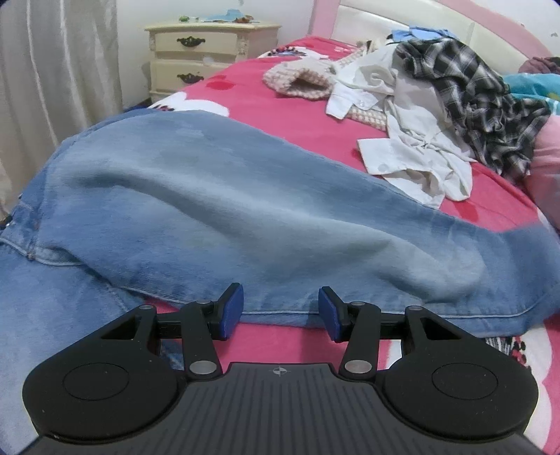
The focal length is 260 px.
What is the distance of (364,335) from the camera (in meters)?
0.078

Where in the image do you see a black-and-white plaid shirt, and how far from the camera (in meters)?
(473, 95), 0.346 meters

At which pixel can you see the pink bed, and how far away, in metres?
(280, 95), 0.416 metres

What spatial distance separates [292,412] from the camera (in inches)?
1.88

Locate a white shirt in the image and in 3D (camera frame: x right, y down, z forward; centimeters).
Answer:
[417, 154], at (17.8, -9.9, 30.3)

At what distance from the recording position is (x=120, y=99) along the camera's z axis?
3.207 feet

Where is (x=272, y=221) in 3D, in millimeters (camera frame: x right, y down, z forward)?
(-6, -5, 173)

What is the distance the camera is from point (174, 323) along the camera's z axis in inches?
3.46

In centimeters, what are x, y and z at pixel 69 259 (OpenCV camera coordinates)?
(-15.5, 2.2, 14.4)

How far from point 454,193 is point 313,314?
28.3 cm

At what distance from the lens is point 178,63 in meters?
0.989

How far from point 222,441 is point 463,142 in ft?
1.813

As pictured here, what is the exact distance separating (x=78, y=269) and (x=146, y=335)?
12.3cm

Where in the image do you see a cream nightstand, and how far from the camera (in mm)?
[207, 56], 941 mm

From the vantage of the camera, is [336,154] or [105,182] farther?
[336,154]

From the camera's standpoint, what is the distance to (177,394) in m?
0.051

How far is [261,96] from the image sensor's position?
401 millimetres

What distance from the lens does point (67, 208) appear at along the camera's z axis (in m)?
0.156

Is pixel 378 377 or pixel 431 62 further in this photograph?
pixel 431 62

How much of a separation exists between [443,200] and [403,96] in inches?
8.99

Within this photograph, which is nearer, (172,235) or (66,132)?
(172,235)
